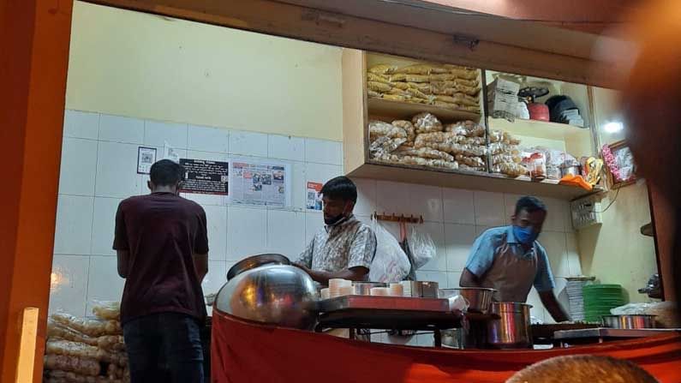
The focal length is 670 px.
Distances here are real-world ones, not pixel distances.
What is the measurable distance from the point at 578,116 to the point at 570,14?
246 cm

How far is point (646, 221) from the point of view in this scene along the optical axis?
5.21m

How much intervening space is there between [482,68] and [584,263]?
2.71 metres

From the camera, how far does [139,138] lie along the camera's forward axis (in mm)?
4539

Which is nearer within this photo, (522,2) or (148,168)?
(522,2)

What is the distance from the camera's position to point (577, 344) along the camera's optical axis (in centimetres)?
298

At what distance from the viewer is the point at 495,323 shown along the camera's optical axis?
3088 mm

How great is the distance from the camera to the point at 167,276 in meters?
3.19

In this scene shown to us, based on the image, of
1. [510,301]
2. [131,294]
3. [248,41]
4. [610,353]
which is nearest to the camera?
[610,353]

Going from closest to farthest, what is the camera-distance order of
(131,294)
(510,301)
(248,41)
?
(131,294) → (510,301) → (248,41)

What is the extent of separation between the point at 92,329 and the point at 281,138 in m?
1.98

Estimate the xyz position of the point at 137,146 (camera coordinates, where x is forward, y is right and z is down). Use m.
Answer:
(4.52, -1.37, -0.30)

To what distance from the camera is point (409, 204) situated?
5.12 meters

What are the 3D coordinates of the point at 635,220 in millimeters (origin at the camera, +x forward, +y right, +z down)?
(5250, 2303, 228)

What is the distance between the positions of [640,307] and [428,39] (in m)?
2.06

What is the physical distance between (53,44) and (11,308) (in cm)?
82

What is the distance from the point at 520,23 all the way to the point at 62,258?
302 cm

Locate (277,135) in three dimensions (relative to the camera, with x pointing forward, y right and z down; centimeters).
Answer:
(493, -46, -41)

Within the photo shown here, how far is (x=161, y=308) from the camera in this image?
3.12 m

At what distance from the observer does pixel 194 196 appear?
4.57 meters

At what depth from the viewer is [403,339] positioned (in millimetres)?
4016

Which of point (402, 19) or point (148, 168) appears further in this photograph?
point (148, 168)
